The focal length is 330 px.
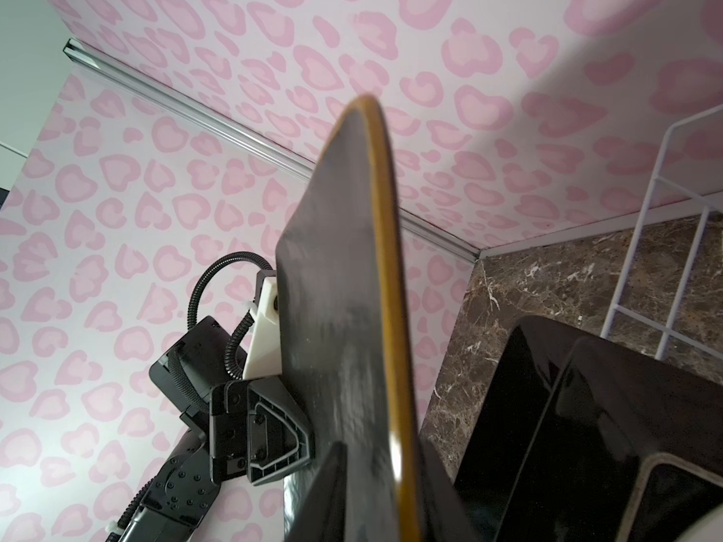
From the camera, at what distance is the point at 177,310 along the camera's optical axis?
717 mm

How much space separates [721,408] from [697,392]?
0.01 metres

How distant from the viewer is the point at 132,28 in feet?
1.87

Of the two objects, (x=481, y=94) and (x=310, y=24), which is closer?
(x=481, y=94)

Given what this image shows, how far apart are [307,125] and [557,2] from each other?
444 mm

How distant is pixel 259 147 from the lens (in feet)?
2.40

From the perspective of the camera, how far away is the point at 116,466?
0.69 m

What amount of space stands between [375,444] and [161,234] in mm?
772

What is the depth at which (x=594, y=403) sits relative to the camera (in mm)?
150

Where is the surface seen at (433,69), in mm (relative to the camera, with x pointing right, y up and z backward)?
(84, 216, -372)

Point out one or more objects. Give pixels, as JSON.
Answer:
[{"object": "plate", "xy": [344, 334]}]

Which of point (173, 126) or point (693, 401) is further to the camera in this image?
point (173, 126)

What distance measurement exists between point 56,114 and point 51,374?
487 millimetres

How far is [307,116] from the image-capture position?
1.907 ft

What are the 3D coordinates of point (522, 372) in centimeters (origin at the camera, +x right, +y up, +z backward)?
(10.4, -6.1, -20.5)

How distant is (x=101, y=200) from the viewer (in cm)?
70.0

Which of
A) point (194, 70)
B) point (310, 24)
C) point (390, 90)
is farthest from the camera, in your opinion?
point (194, 70)

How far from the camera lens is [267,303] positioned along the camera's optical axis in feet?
0.86
